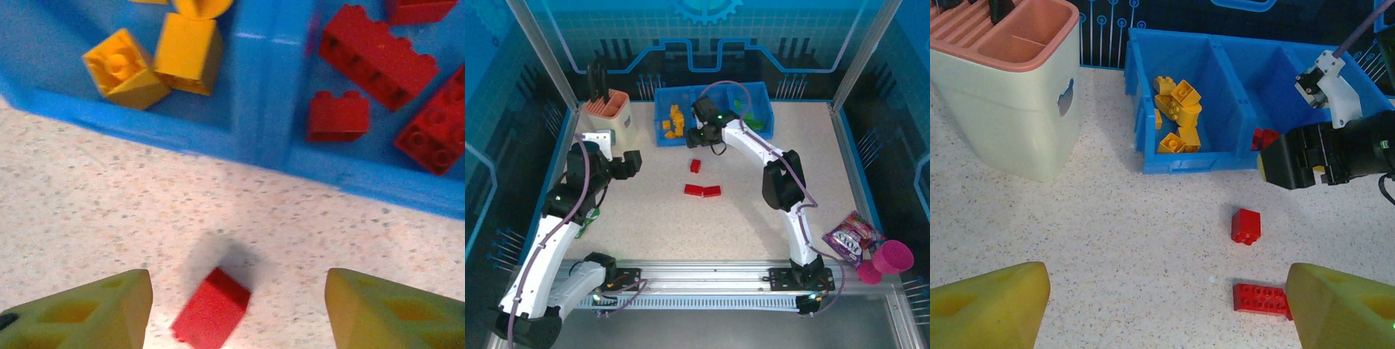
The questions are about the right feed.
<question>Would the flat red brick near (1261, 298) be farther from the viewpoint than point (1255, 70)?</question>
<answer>no</answer>
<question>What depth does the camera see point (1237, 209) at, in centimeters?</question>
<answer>45.1</answer>
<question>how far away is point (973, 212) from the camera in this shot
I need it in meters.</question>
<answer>0.367</answer>
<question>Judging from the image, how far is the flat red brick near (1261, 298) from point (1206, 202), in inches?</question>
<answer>6.1</answer>
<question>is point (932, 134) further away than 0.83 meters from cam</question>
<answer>no</answer>
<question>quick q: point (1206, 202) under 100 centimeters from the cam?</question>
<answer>yes</answer>
